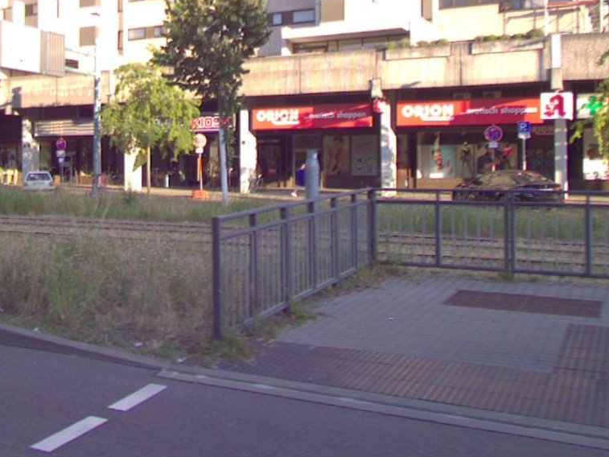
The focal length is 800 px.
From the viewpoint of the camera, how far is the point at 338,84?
1498 inches

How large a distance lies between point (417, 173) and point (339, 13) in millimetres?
11198

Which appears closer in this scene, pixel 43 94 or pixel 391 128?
pixel 391 128

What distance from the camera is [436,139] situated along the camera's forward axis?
4840 cm

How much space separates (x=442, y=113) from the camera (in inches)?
1499

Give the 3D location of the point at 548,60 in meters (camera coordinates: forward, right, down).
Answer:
(35.09, 9.61, -6.70)

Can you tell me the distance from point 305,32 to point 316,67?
24.3ft

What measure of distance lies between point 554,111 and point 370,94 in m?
8.13

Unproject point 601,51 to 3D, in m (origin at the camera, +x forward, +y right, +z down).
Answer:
(34.48, 11.36, -6.85)

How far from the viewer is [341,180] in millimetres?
45674

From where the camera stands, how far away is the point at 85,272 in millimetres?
7191

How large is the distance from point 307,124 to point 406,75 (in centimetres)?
558

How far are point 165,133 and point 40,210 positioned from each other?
16684 millimetres

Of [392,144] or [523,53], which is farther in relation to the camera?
[392,144]

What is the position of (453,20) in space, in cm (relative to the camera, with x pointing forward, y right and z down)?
(4903, 848, -1186)

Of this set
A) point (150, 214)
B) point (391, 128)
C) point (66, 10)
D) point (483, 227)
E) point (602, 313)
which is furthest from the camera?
point (66, 10)

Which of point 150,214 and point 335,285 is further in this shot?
point 150,214

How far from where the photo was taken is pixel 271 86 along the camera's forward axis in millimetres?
39183

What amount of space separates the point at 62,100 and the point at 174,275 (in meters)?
38.8

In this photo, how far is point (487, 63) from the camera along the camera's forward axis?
118 ft

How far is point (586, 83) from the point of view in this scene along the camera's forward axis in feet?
135

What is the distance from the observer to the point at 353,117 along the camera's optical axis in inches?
1553

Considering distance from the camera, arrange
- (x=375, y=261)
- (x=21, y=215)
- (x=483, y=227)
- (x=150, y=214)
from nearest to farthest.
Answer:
1. (x=375, y=261)
2. (x=483, y=227)
3. (x=150, y=214)
4. (x=21, y=215)
